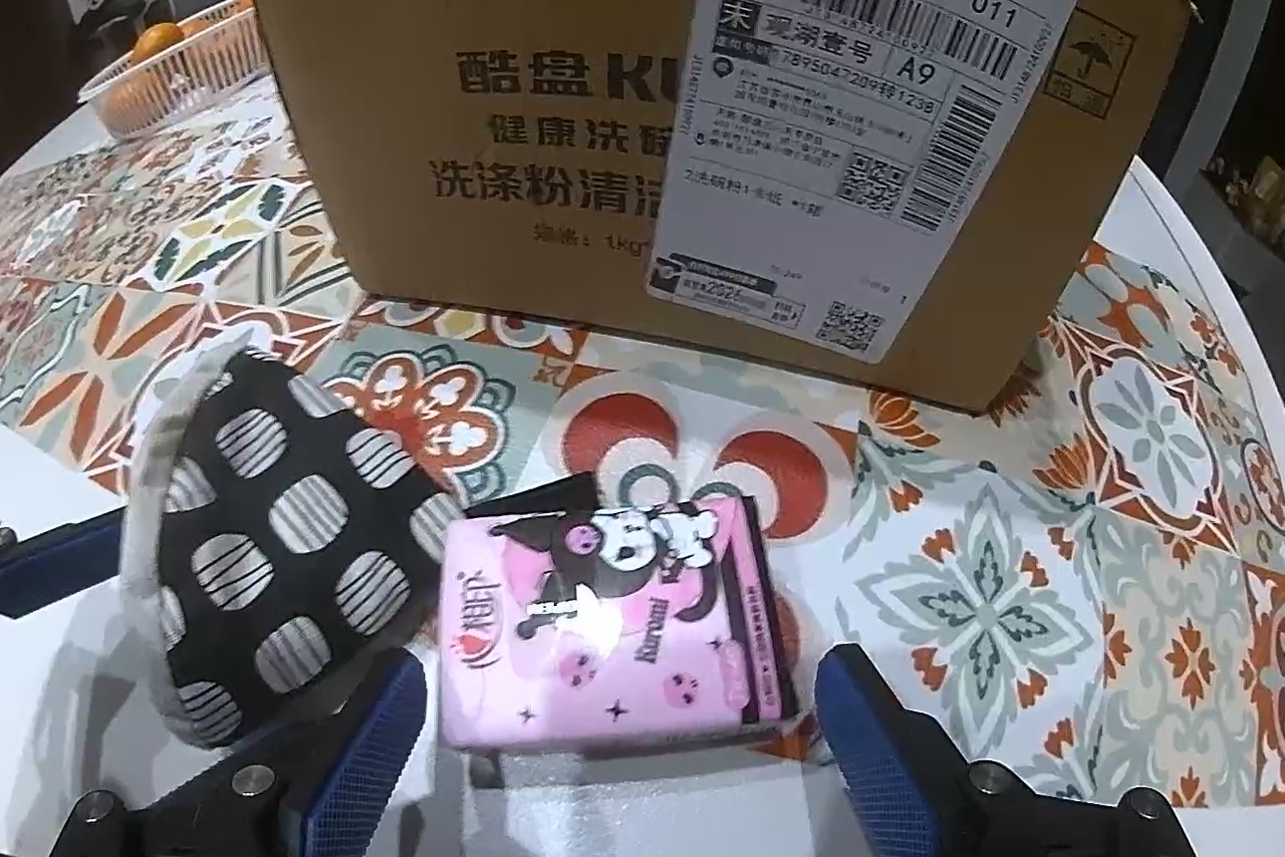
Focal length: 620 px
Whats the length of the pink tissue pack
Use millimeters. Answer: 68 millimetres.
